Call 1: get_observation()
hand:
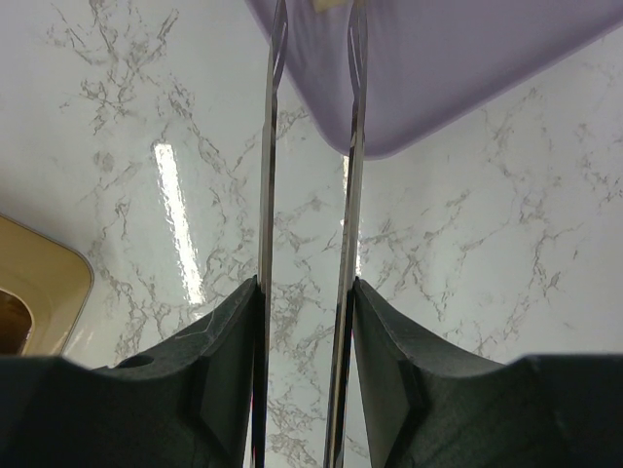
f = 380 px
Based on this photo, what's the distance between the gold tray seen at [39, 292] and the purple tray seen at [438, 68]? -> 25.6 cm
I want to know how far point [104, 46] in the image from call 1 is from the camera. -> 21.4 cm
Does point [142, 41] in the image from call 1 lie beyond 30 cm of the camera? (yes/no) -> No
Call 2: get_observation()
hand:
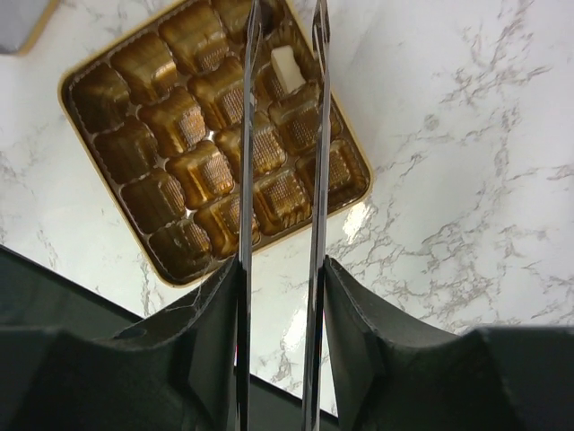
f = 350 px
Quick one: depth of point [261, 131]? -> 27.6 cm
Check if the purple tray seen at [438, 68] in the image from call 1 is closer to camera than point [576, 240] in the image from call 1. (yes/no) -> Yes
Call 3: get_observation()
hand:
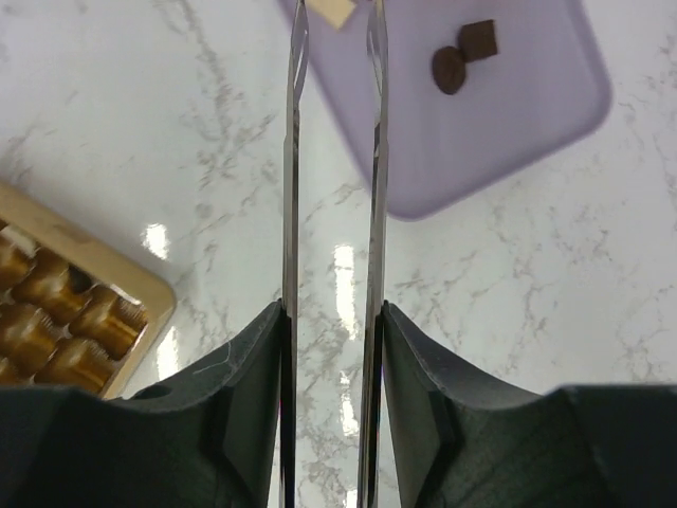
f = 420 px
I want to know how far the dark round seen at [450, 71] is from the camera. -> 32.0 cm
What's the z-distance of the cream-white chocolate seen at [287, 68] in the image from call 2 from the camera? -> 26.4 cm
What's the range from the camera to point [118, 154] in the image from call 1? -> 23.3 cm
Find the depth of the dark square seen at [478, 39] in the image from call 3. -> 31.5 cm
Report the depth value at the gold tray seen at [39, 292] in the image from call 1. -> 20.7 cm
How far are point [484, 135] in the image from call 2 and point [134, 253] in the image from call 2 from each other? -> 32.6 cm
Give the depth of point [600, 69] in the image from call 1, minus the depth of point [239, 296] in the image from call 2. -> 9.1 cm
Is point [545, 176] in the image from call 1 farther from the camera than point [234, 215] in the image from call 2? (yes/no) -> No
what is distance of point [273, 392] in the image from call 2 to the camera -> 34.1 cm
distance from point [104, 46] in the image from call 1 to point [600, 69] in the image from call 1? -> 28.7 cm
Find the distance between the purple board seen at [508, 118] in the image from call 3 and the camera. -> 34.0 cm
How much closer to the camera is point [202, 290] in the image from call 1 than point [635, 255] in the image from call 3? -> 10.9 cm
